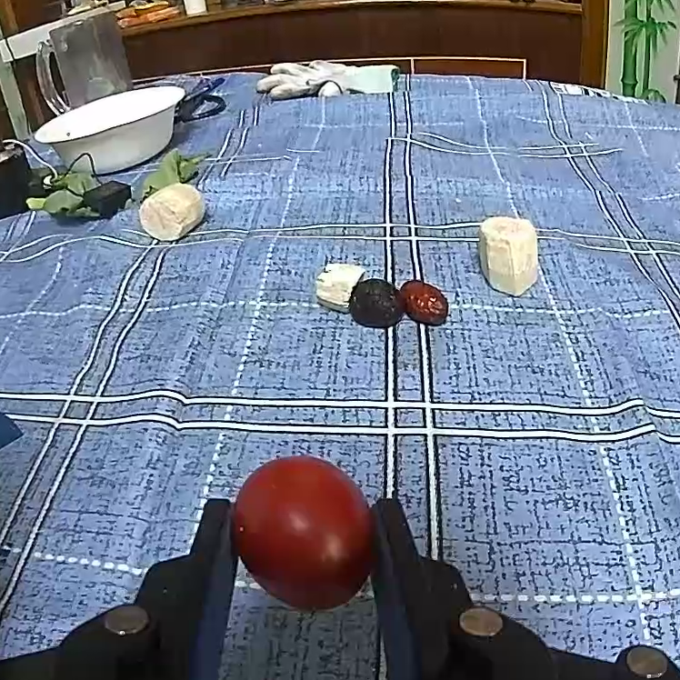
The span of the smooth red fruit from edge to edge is 1.0 in.
